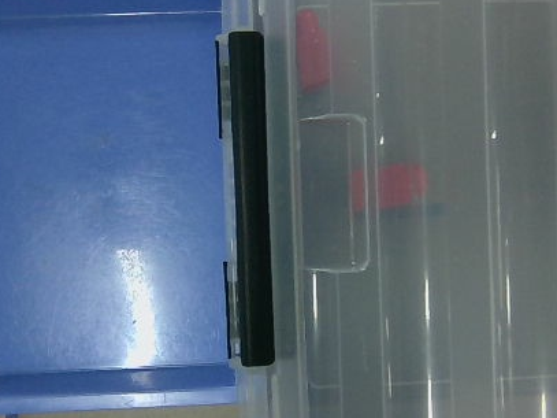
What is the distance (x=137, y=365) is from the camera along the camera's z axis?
50.9cm

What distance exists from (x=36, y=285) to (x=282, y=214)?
0.261 metres

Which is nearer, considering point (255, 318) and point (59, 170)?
point (255, 318)

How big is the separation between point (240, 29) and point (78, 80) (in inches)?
8.45

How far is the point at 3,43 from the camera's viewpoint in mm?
500

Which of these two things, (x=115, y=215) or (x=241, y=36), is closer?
(x=241, y=36)

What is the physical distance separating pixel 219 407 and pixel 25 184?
0.236 meters

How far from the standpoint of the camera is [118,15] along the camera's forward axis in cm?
50.1

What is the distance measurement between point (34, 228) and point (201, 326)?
0.154 meters

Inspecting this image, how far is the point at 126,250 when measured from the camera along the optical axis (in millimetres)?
506

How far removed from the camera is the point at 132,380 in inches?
19.66

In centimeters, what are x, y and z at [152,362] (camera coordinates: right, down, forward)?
(-10.1, 12.3, 50.9)

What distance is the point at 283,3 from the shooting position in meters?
0.339

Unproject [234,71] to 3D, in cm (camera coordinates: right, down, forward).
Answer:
(-2.3, -7.3, 33.6)

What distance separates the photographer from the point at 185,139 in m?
0.505

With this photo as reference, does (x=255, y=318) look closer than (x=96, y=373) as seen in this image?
Yes

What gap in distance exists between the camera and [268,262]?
33.8 centimetres

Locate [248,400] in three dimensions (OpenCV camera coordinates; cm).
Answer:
(-1.6, 10.4, 34.5)

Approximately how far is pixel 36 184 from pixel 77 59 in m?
0.104

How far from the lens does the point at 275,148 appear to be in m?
0.340

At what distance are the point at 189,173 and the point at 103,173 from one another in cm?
6.8
